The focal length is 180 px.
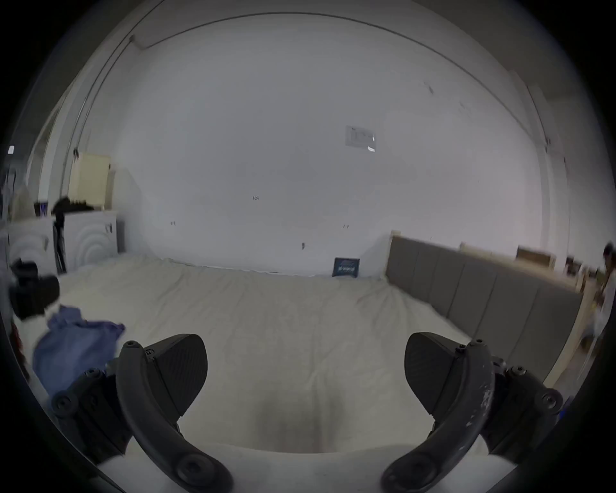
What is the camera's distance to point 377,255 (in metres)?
1.245

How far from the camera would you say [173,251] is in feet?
3.692

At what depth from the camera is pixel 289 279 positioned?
3.408 feet

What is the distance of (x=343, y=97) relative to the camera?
3.404 feet

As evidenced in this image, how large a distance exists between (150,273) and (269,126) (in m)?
1.163

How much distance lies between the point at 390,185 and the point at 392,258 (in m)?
0.523

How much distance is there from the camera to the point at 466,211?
1.246 m

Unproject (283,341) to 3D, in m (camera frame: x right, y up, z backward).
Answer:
(-0.072, -0.272, -0.479)

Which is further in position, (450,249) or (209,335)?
(450,249)

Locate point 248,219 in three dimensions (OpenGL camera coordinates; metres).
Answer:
(-0.392, 0.179, -1.141)

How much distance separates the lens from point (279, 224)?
1163 millimetres

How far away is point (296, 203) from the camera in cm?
115.0

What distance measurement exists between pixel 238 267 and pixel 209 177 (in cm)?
65.1

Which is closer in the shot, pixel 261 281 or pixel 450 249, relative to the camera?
pixel 450 249

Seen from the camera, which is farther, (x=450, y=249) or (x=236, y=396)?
(x=450, y=249)

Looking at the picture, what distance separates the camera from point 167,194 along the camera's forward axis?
1.057 metres

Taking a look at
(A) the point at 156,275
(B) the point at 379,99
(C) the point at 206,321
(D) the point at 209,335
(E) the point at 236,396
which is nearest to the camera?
(E) the point at 236,396

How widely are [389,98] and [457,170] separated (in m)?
0.857

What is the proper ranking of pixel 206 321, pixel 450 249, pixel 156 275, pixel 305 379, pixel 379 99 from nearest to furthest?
pixel 305 379
pixel 206 321
pixel 450 249
pixel 156 275
pixel 379 99

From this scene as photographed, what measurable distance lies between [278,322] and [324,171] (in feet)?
3.142

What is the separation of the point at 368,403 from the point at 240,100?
1681 millimetres

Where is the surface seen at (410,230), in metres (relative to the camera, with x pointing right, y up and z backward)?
(0.769, 0.124, -1.237)

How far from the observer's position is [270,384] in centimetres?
32.4
